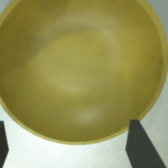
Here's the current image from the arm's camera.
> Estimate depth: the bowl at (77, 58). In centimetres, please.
13.9cm
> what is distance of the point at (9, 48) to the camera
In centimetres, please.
12.2cm
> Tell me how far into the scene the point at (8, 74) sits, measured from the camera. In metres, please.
0.128m
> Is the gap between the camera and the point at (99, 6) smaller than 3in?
no
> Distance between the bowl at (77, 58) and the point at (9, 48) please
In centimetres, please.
4.5cm
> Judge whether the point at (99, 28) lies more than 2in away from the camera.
yes
